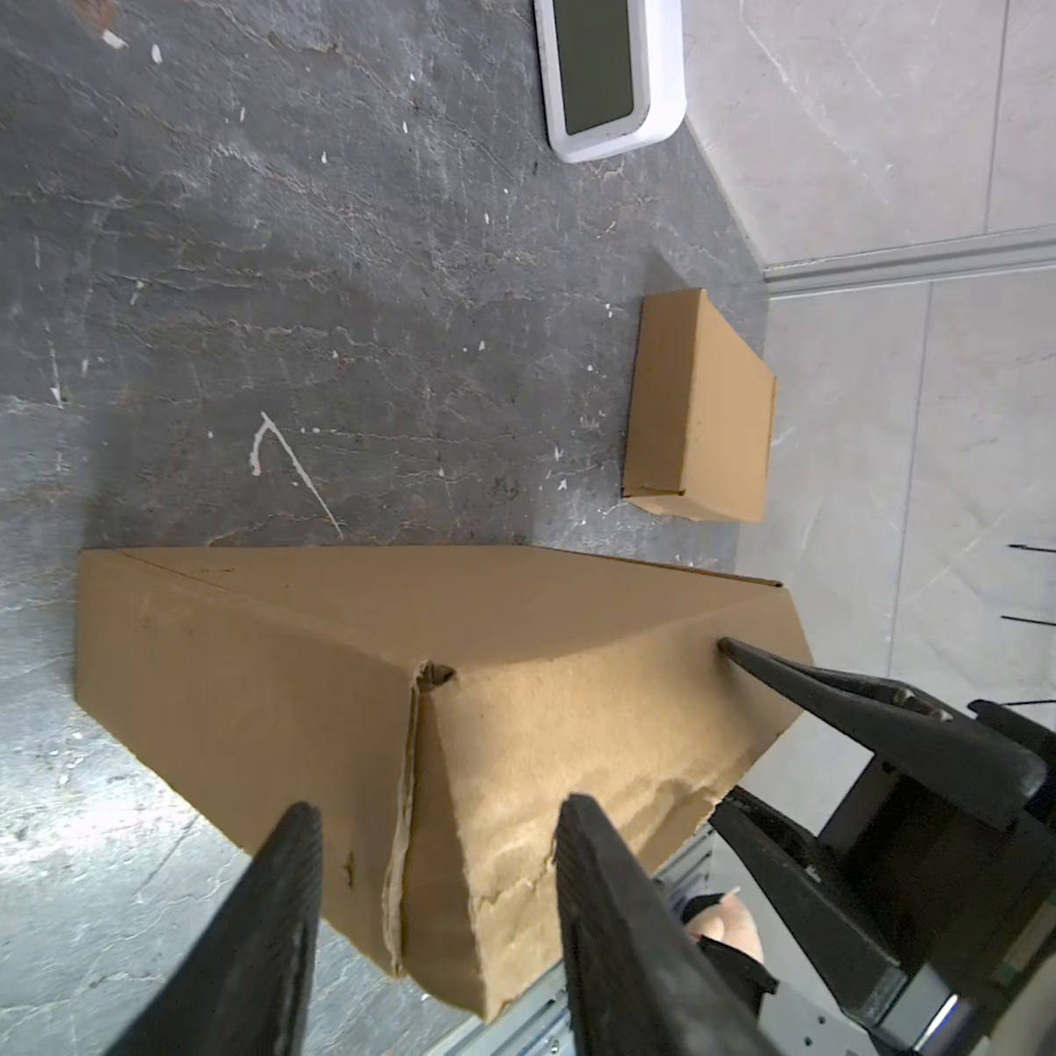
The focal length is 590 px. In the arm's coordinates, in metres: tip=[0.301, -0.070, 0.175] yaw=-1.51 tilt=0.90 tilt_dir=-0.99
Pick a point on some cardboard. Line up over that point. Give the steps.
Cardboard: at (416, 687)
Going straight down, the gripper lands at: (306, 767)
Offset right in the picture ≈ 0.007 m
Offset up in the picture ≈ 0.019 m
Picture right, in the arm's axes = (cos(yaw), sin(yaw)) = (cos(-1.51), sin(-1.51)) = (0.061, -0.998)
Picture up, in the arm's axes = (-sin(yaw), cos(yaw)) = (0.998, 0.061)
Move = offset right × picture right + offset up × picture up = 0.007 × (0.061, -0.998) + 0.019 × (0.998, 0.061) = (0.019, -0.006) m
New position = tip + move = (0.301, -0.070) + (0.019, -0.006) = (0.320, -0.076) m
Distance to move = √(0.019² + (-0.006)²) = 0.01992 m
Lined up to begin with (within 0.02 m)? 0.01992 < 0.02, so yes
